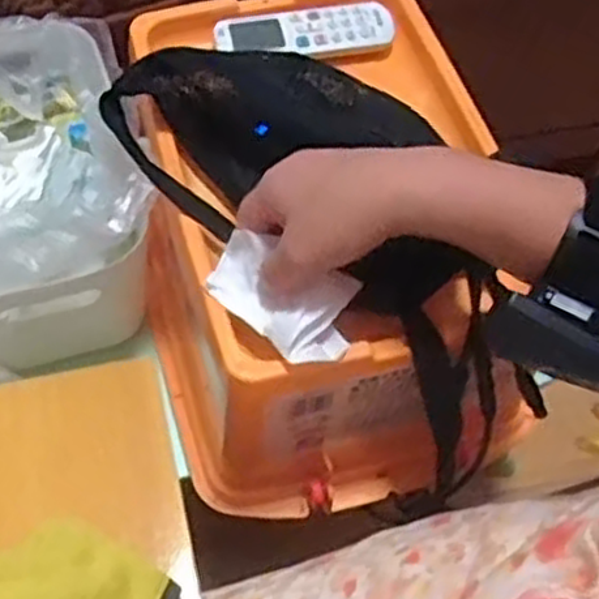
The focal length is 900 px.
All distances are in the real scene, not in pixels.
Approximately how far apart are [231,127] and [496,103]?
19.98 inches

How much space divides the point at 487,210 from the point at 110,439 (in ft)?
0.80

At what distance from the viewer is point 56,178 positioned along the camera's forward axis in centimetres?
66.3

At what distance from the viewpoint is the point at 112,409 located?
0.52m

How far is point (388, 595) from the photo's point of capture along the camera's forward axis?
50.2 centimetres

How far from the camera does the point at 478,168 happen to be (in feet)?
1.56

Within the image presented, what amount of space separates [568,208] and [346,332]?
0.541ft

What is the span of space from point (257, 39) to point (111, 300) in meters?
0.24

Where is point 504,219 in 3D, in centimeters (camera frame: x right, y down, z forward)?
(10.4, -4.2, 46.6)

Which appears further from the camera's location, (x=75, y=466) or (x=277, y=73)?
(x=277, y=73)

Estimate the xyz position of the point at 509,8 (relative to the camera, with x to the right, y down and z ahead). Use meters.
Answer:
(0.208, -0.289, 0.882)

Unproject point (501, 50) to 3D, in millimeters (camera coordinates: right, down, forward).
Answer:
(213, -264, 942)

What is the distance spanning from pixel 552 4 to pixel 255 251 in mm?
499

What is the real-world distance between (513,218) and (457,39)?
0.53 m

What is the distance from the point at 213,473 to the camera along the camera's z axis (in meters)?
0.69

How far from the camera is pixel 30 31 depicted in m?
0.70

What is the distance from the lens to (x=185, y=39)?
70.1 cm

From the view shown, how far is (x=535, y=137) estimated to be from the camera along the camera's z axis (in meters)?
1.07

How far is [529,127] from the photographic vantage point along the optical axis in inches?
41.57
